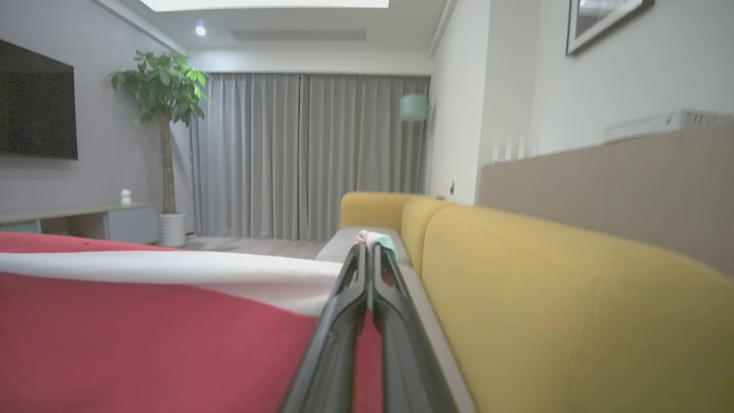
1. Which of these two is further from the camera: pixel column 91, row 51, pixel column 167, row 140?
pixel column 167, row 140
2. Along the viewing direction, how far away is pixel column 628, row 178?
63.2 centimeters
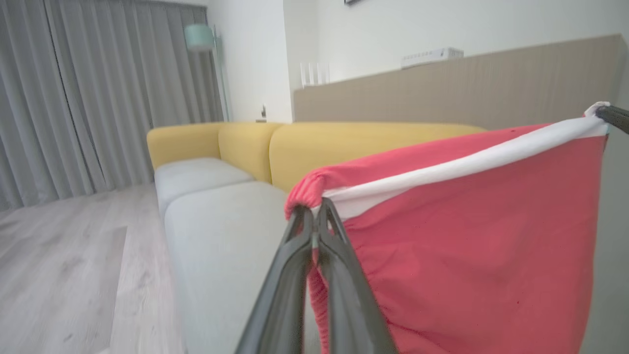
3. Which of these two is further from the camera: pixel column 284, row 105, pixel column 78, row 42?
pixel column 78, row 42
4. Along the viewing direction, how far away is pixel column 87, row 77?
239.7 centimeters
